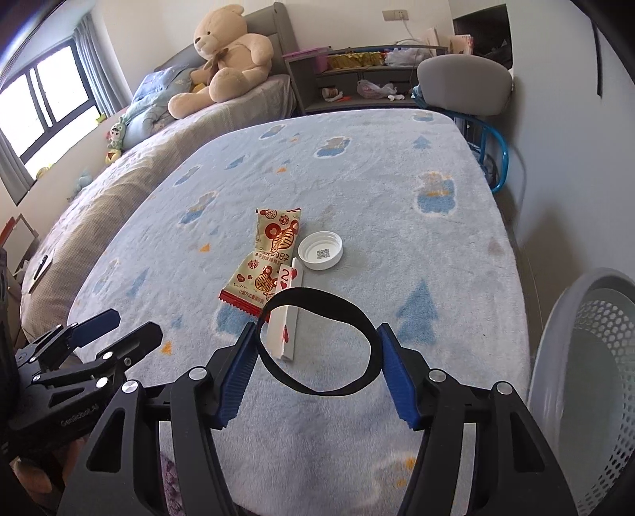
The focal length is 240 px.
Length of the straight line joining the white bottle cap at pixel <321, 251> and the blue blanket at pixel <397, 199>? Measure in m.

0.106 m.

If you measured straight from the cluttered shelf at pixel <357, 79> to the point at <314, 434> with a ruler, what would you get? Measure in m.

1.596 m.

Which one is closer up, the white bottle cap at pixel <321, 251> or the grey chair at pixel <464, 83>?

The white bottle cap.

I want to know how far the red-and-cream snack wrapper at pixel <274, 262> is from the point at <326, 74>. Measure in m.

1.511 m.

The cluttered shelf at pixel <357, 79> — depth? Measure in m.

1.129 m.

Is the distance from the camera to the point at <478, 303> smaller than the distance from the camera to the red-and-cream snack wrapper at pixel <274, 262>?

Yes.

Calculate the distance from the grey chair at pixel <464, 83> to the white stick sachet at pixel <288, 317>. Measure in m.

0.861 m.

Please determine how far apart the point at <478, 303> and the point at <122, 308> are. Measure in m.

0.398 m.

